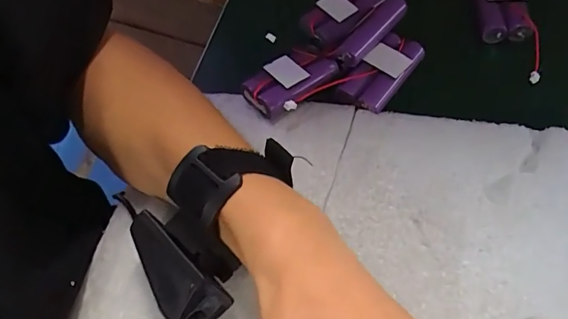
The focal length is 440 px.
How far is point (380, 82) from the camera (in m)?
0.311
